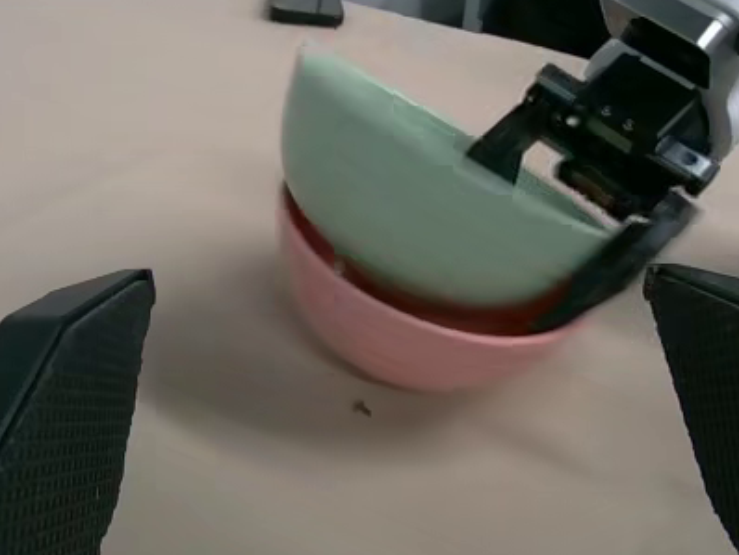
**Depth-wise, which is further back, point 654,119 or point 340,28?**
point 340,28

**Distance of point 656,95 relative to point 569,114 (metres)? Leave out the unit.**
0.030

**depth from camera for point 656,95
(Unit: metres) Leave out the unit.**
0.256

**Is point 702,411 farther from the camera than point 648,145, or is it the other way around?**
point 648,145

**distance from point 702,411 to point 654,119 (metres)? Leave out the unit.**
0.186

